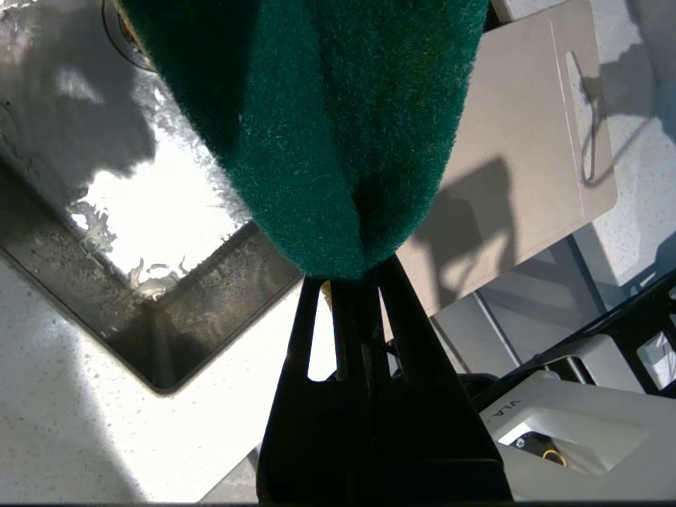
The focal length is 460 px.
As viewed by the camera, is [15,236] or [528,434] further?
[528,434]

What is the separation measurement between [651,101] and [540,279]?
0.310 meters

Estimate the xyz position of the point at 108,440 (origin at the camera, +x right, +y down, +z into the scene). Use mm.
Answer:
(-197, 160, 381)

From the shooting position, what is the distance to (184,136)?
577 mm

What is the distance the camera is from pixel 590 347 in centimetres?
56.8

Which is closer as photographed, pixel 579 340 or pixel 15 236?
pixel 15 236

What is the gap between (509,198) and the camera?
0.537 m

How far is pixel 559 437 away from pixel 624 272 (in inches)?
11.11

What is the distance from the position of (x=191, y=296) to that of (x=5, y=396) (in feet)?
0.832

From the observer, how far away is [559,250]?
698mm

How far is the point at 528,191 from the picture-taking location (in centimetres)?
54.5

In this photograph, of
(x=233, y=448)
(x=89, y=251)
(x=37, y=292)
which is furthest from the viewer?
(x=89, y=251)

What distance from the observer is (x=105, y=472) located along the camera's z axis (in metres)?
0.385

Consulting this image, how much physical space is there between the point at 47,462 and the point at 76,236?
271mm

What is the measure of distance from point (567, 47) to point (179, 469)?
23.12 inches

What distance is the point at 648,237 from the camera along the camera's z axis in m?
0.646

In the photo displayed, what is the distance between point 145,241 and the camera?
1.883ft

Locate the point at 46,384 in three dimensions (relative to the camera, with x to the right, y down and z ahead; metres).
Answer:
(-0.233, 0.105, 0.353)

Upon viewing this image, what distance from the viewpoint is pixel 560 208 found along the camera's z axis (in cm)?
56.6

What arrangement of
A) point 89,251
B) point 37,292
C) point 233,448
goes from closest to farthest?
point 37,292, point 233,448, point 89,251

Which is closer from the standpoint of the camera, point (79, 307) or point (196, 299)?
point (79, 307)

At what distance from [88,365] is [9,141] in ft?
1.018

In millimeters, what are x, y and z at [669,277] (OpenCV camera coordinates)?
(433, 31, 625)
